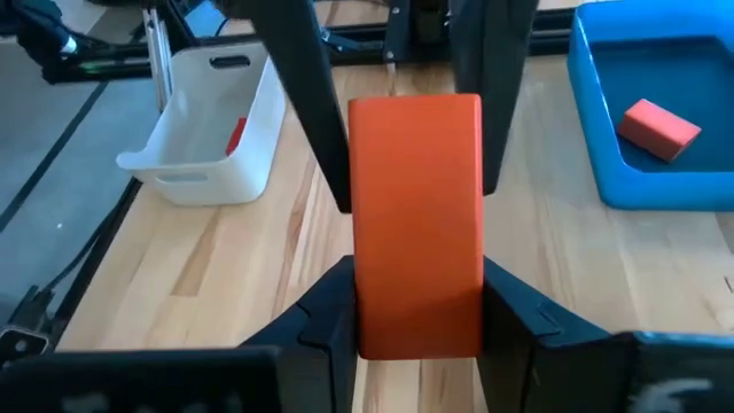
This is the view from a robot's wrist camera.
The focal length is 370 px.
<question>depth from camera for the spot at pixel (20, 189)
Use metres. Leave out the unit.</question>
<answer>1.678</answer>
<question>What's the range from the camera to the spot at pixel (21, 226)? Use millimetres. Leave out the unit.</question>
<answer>1561</answer>
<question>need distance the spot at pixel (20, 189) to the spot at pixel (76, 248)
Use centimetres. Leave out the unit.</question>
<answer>179.4</answer>
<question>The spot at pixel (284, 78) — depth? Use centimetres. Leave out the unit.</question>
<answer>8.8</answer>
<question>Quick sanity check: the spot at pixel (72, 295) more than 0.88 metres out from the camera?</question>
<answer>no</answer>
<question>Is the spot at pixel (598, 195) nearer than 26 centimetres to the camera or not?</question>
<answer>no</answer>
